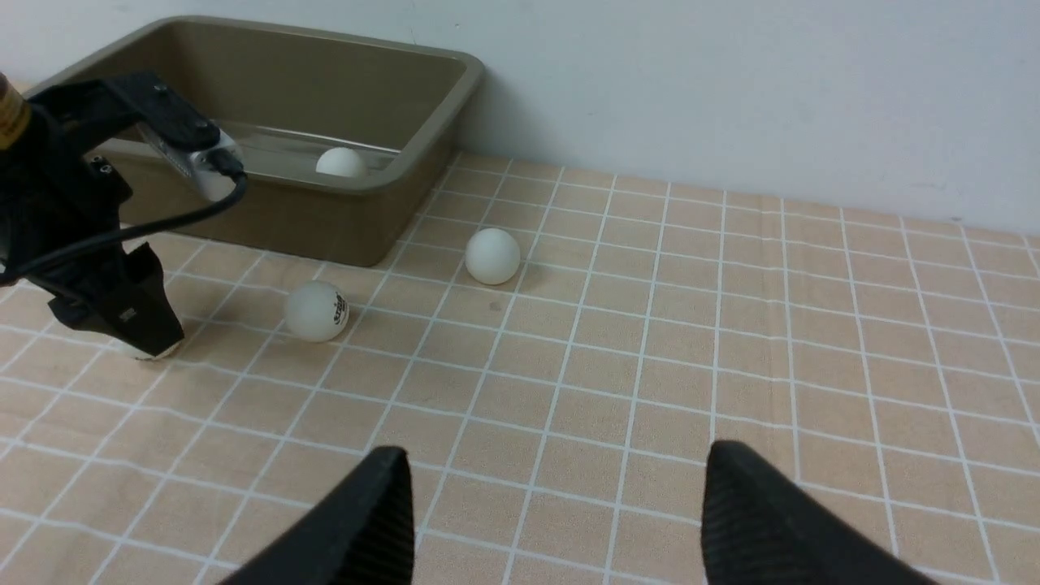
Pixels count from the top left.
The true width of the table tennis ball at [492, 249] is 3.9 cm.
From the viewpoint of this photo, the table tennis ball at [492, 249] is 51.0 cm away.
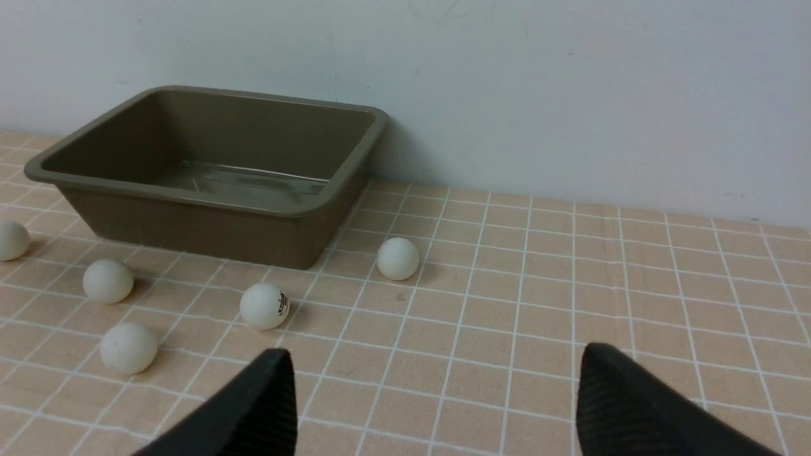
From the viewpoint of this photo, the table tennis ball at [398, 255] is 52.2 cm away.
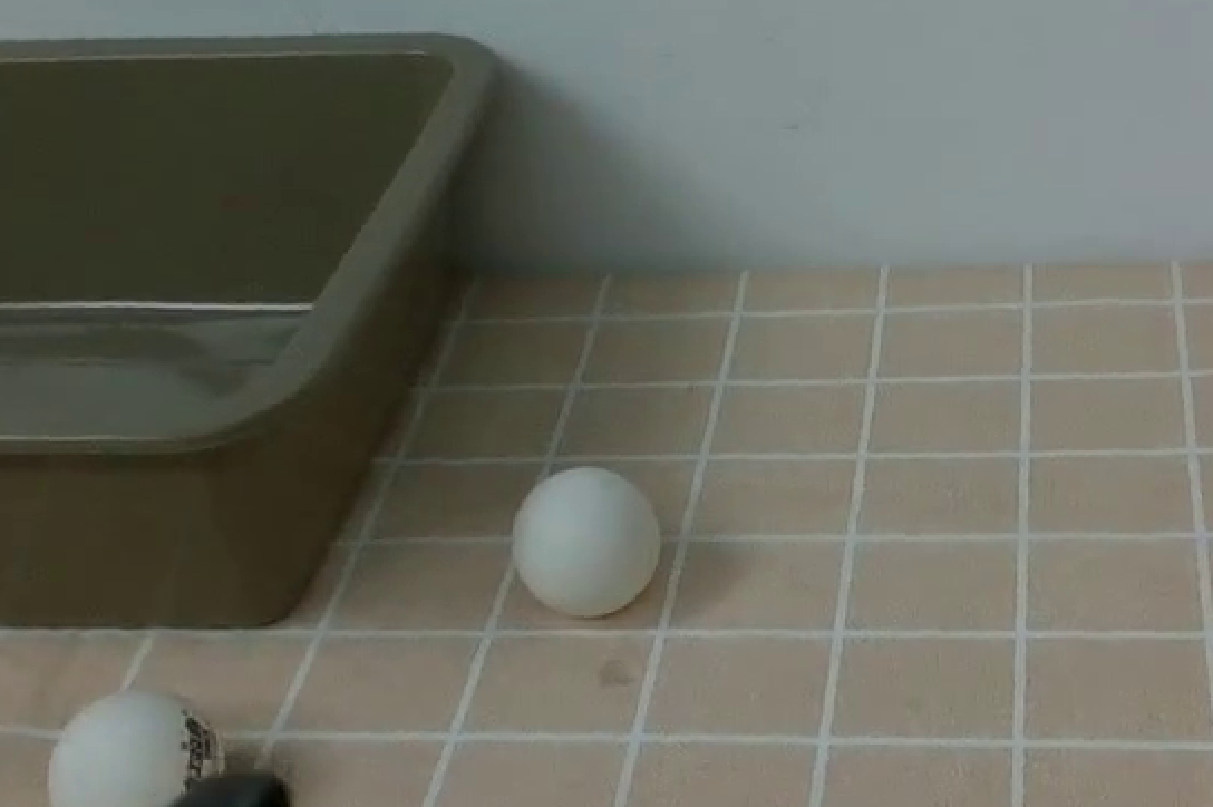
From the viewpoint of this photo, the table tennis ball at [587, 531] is 52.8 cm away.
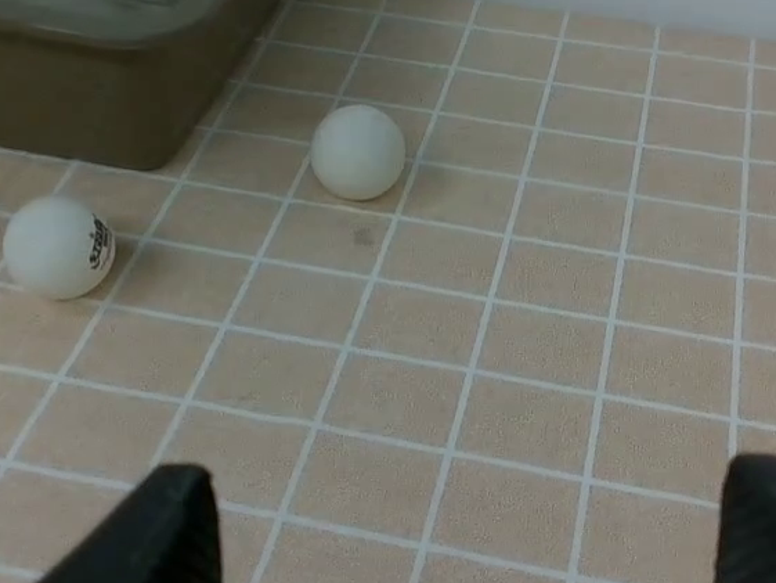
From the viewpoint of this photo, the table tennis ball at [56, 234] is 46.2 cm away.
